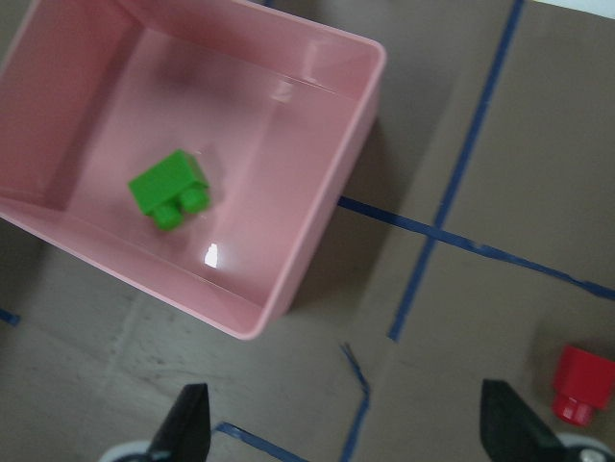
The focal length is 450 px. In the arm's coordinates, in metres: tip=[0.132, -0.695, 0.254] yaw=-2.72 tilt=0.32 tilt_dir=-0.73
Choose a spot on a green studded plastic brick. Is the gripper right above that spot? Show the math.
Green studded plastic brick: pixel (174, 187)
Spot straight below the gripper: (361, 342)
Error right in the image ≈ -0.167 m
Error up in the image ≈ 0.146 m
Image right, in the arm's axes = (cos(yaw), sin(yaw)) = (cos(-2.72), sin(-2.72)) = (-0.912, -0.409)
Image up, in the arm's axes = (-sin(yaw), cos(yaw)) = (0.409, -0.912)
Move = error right × image right + error up × image up = -0.167 × (-0.912, -0.409) + 0.146 × (0.409, -0.912) = (0.212, -0.065) m
Goal = tip + move = (0.132, -0.695) + (0.212, -0.065) = (0.344, -0.760) m
Length of the move = √(0.212² + (-0.065)²) = 0.222 m
Lined up (within 0.02 m)? 0.222 ≥ 0.02, so no
